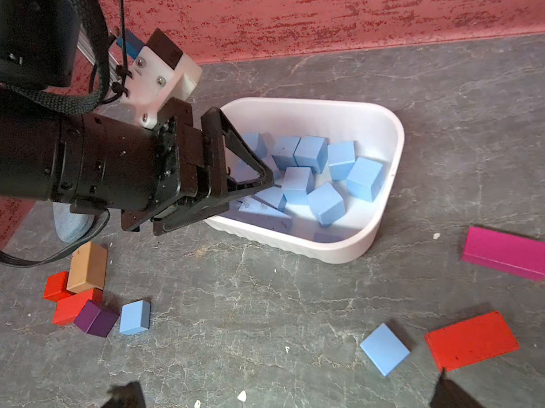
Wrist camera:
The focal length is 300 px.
direction to move the flat blue block located at (x=385, y=350) to reach the magenta brick located at (x=507, y=253), left or right: right
For the flat blue block located at (x=385, y=350) to get to the red brick located at (x=471, y=339), it must be dragged across the image to the right.
In image terms, the vertical direction the flat blue block located at (x=385, y=350) must move to reach the magenta brick located at (x=507, y=253) is up.
